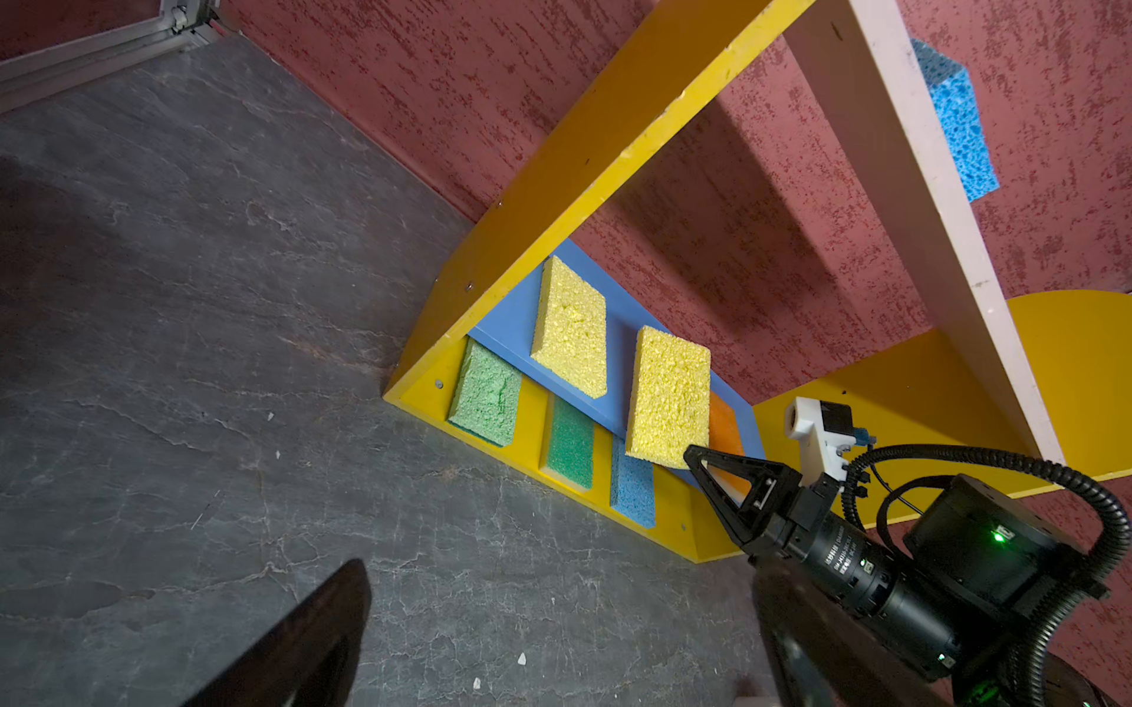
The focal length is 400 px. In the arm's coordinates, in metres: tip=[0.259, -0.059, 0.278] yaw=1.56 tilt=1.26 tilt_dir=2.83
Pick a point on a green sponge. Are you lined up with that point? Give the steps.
Green sponge: pixel (485, 401)
Going straight down, the gripper lands at: (265, 656)
Offset right in the image ~ 0.116 m
Offset up in the image ~ 0.208 m
Image right, in the arm's axes = (cos(yaw), sin(yaw)) = (cos(1.56), sin(1.56)) = (0.011, 1.000)
Image up, in the arm's axes = (-sin(yaw), cos(yaw)) = (-1.000, 0.011)
Move = offset right * image right + offset up * image up = 0.116 * (0.011, 1.000) + 0.208 * (-1.000, 0.011) = (-0.207, 0.118) m
Target = tip + move = (0.259, -0.059) + (-0.207, 0.118) = (0.052, 0.059) m
Distance to move = sqrt((-0.207)**2 + 0.118**2) = 0.238 m
Lined up (within 0.02 m)? 0.238 >= 0.02, so no
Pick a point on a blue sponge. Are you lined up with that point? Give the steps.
Blue sponge: pixel (945, 75)
Going straight down, the gripper lands at: (265, 656)
Offset right in the image ~ 0.103 m
Offset up in the image ~ 0.180 m
Image right, in the arm's axes = (cos(yaw), sin(yaw)) = (cos(1.56), sin(1.56)) = (0.011, 1.000)
Image up, in the arm's axes = (-sin(yaw), cos(yaw)) = (-1.000, 0.011)
Move = offset right * image right + offset up * image up = 0.103 * (0.011, 1.000) + 0.180 * (-1.000, 0.011) = (-0.179, 0.105) m
Target = tip + move = (0.259, -0.059) + (-0.179, 0.105) = (0.080, 0.046) m
Distance to move = sqrt((-0.179)**2 + 0.105**2) = 0.208 m
Lined up (within 0.02 m)? 0.208 >= 0.02, so no
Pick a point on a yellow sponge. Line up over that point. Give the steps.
Yellow sponge: pixel (568, 349)
Going straight down, the gripper lands at: (265, 656)
Offset right in the image ~ 0.114 m
Offset up in the image ~ 0.195 m
Image right, in the arm's axes = (cos(yaw), sin(yaw)) = (cos(1.56), sin(1.56)) = (0.011, 1.000)
Image up, in the arm's axes = (-sin(yaw), cos(yaw)) = (-1.000, 0.011)
Move = offset right * image right + offset up * image up = 0.114 * (0.011, 1.000) + 0.195 * (-1.000, 0.011) = (-0.194, 0.116) m
Target = tip + move = (0.259, -0.059) + (-0.194, 0.116) = (0.065, 0.057) m
Distance to move = sqrt((-0.194)**2 + 0.116**2) = 0.226 m
Lined up to begin with (within 0.02 m)? 0.226 >= 0.02, so no
